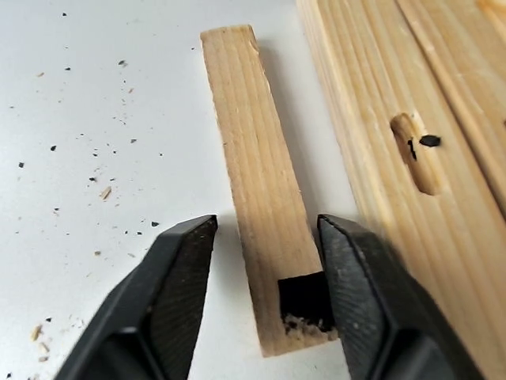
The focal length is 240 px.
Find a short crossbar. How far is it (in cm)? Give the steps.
Pixel: (244, 118)
Edges: (235, 26), (298, 349)
Size in the image = √((298 - 235)² + (349 - 26)²) = 329 px
Real size ≈ 15.3 cm
Depth = focal length · real size / size in the image = 240 · 15.3 / 329 = 11.2 cm
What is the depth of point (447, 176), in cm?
9.4
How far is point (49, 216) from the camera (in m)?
0.11
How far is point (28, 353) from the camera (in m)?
0.09
